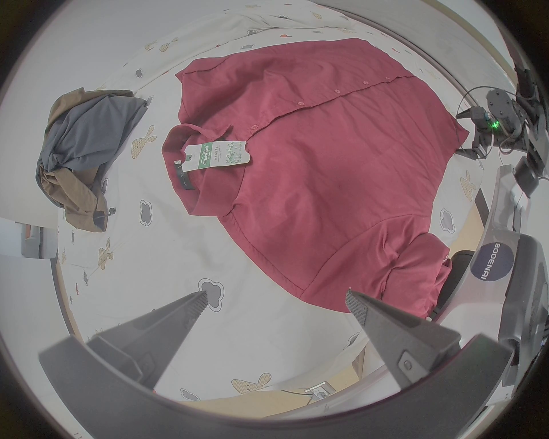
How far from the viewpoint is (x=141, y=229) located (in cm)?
20.7

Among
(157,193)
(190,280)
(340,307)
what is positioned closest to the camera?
(340,307)

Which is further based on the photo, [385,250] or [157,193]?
[157,193]

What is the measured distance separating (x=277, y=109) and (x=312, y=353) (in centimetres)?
37.7

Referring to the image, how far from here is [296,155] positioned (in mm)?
193

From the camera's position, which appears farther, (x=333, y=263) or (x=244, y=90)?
(x=244, y=90)

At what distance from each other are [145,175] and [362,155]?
38.4cm

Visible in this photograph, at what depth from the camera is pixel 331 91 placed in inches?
8.54

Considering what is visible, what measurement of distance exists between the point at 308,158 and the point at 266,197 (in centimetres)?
8.1

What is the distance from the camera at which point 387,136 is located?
0.195 m

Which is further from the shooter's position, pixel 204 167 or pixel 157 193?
pixel 157 193

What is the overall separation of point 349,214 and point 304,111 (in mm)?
183

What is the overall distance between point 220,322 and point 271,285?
0.095 metres

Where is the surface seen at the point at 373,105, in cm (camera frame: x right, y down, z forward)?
(19.2, -22.3, 20.8)

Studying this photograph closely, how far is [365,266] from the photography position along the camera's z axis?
166 mm

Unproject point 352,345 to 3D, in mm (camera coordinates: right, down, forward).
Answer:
(111, 180, 159)

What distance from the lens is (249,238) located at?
182 millimetres

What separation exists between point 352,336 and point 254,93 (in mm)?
435

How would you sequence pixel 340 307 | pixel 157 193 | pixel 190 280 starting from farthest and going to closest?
pixel 157 193 > pixel 190 280 > pixel 340 307

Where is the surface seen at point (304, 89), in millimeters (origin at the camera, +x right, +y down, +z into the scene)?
(56, -249, 222)

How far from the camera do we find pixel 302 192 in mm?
181

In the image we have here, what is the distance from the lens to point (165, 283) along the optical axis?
19.0 cm

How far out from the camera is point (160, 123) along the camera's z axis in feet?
0.808
